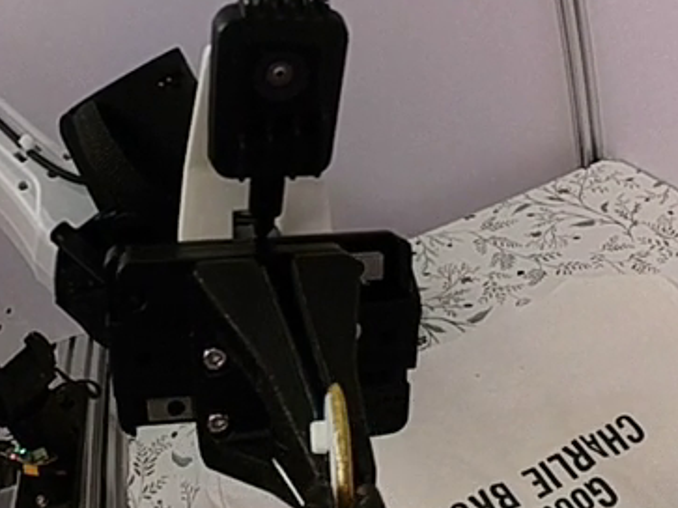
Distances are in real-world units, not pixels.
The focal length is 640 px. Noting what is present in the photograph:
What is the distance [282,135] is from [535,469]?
0.387 m

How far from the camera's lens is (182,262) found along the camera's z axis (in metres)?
0.177

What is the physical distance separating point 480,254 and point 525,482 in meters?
0.335

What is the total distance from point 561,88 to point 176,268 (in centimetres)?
79.5

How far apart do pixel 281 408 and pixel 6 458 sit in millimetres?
536

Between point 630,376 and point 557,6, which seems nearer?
point 630,376

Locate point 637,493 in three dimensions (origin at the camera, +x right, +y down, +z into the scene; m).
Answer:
(0.215, 0.179, 0.410)

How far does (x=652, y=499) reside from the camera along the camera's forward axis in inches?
15.83

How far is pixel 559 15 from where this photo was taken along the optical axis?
792 mm

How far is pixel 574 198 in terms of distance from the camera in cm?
78.5

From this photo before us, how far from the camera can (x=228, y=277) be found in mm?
173

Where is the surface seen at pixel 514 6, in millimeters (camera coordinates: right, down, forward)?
(233, -321, 773)

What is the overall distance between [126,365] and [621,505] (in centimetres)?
37.8

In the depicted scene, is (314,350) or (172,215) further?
(172,215)

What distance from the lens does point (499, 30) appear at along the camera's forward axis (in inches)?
30.75

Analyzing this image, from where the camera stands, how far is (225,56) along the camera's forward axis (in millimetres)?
158

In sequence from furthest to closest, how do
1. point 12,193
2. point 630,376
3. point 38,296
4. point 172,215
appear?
point 38,296, point 630,376, point 12,193, point 172,215

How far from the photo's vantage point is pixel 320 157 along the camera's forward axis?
0.608 ft

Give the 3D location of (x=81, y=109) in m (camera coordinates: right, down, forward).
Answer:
(-0.107, -0.058, 0.244)

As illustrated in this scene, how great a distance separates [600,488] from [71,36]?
68.1 cm

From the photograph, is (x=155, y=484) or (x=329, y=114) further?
(x=155, y=484)

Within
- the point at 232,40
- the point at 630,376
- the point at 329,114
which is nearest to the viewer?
the point at 232,40

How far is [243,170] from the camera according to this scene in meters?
0.182
